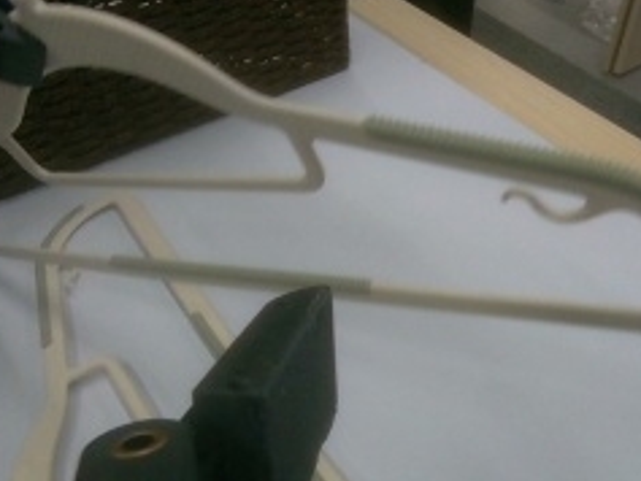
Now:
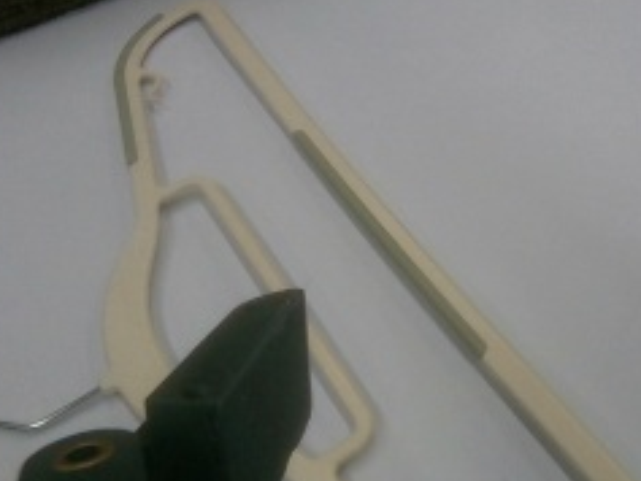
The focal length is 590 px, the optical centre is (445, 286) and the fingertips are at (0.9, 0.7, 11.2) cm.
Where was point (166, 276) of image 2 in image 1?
[69, 449]
